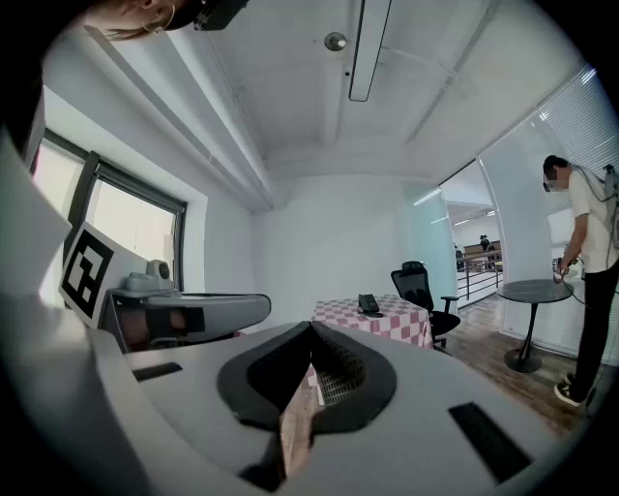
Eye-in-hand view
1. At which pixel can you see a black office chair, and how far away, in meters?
(418, 286), 1.5 m
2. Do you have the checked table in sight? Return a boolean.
true
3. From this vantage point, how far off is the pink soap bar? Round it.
I don't see the pink soap bar anywhere in the frame.
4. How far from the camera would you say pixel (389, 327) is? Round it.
roughly 0.8 m
